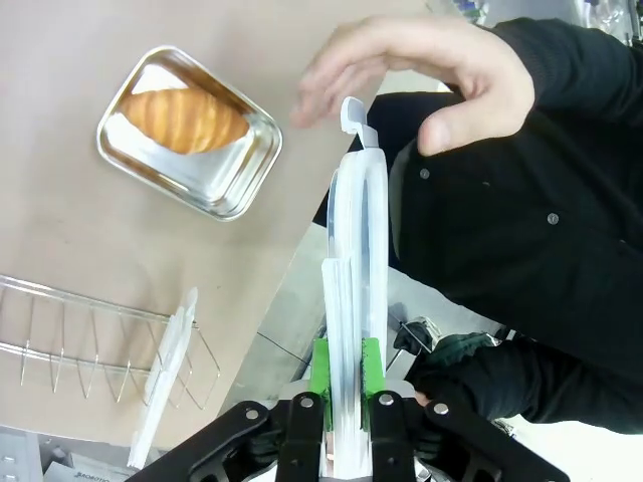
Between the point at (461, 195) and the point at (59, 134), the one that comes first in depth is the point at (59, 134).
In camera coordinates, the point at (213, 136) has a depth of 37 centimetres.
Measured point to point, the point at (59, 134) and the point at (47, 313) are 21 centimetres apart.
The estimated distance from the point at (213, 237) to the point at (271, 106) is 18 centimetres.
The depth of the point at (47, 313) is 34 centimetres.
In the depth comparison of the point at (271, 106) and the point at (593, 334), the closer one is the point at (593, 334).
